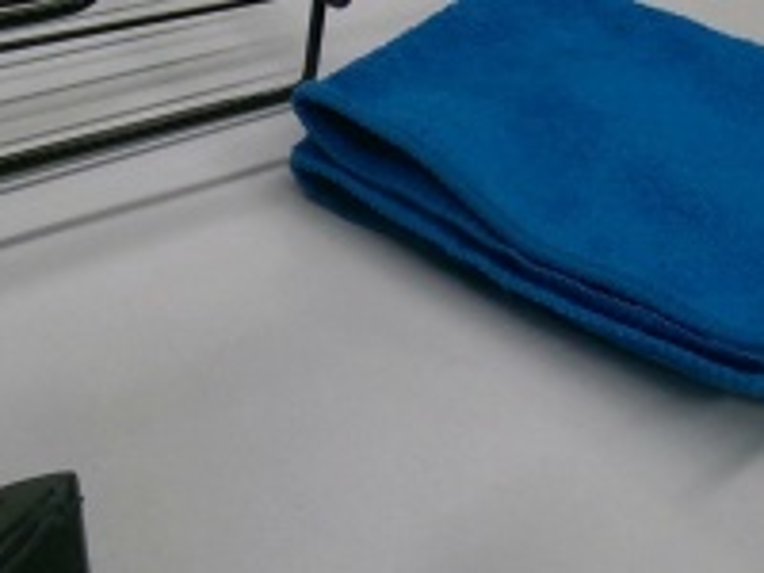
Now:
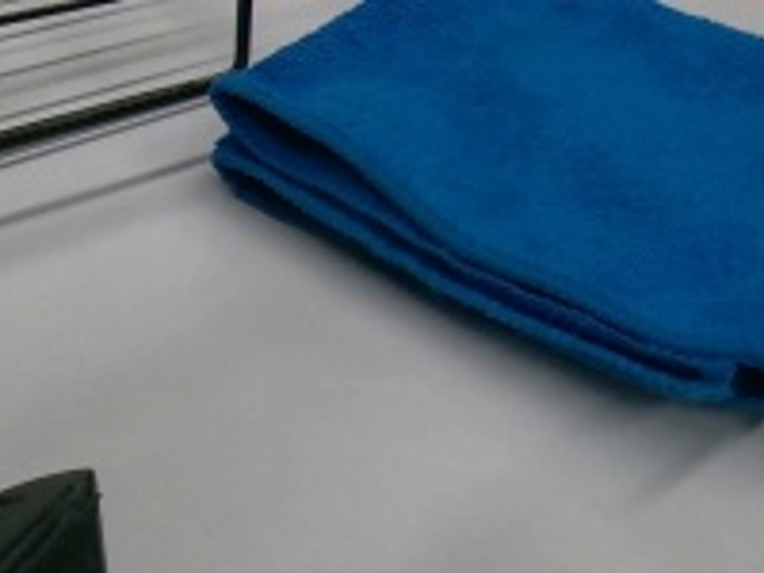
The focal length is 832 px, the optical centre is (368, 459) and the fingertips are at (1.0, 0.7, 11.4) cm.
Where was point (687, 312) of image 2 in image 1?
[746, 311]
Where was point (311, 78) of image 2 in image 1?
[383, 88]
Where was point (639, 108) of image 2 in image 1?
[691, 123]
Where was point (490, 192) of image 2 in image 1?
[555, 198]
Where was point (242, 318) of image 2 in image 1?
[319, 313]
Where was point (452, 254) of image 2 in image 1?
[522, 253]
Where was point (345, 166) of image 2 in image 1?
[421, 169]
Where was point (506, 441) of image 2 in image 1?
[570, 431]
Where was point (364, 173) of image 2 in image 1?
[439, 177]
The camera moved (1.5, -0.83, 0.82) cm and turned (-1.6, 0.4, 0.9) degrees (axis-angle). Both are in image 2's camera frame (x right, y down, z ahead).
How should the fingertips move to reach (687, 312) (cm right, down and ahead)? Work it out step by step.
In image 1: (746, 311)
Lens distortion: small
Corrected for the turn = (746, 311) rotated by (1.6, -0.4, -0.9) degrees = (739, 282)
Shift in x = 739 − 687 = 52 px
Pixels from centre = 739 − 368 = 371 px
Depth = (focal length × move right − pixels from centre × move ahead) / shift = (832 × 1.5 − 371 × 0.82) / 52 = (1248 − 304.22) / 52 = 943.78 / 52 = 18.1 cm
Right of the camera = (x − centre x) × depth / focal length = (687 − 368) × 18.1 / 832 = 6.9 cm
Down from the camera = (y − centre y) × depth / focal length = (312 − 459) × 18.1 / 832 = -3.2 cm
Offset = (right, down, depth) − fingertips = (6.9, -3.2, 18.1) − (1.0, 0.7, 11.4) = (5.9, -3.9, 6.7) cm
Would the fingertips close on that exact spot? no
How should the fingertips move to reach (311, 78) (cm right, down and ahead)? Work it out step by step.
In image 1: (383, 88)
Lens distortion: small
Corrected for the turn = (383, 88) rotated by (1.6, -0.4, -0.9) degrees = (371, 60)
Shift in x = 371 − 311 = 60 px
Pixels from centre = 371 − 368 = 3 px
Depth = (focal length × move right − pixels from centre × move ahead) / shift = (832 × 1.5 − 3 × 0.82) / 60 = (1248 − 2.46) / 60 = 1245.54 / 60 = 20.8 cm
Right of the camera = (x − centre x) × depth / focal length = (311 − 368) × 20.8 / 832 = -1.4 cm
Down from the camera = (y − centre y) × depth / focal length = (78 − 459) × 20.8 / 832 = -9.5 cm
Offset = (right, down, depth) − fingertips = (-1.4, -9.5, 20.8) − (1.0, 0.7, 11.4) = (-2.4, -10.2, 9.4) cm
Would the fingertips close on that exact spot? no
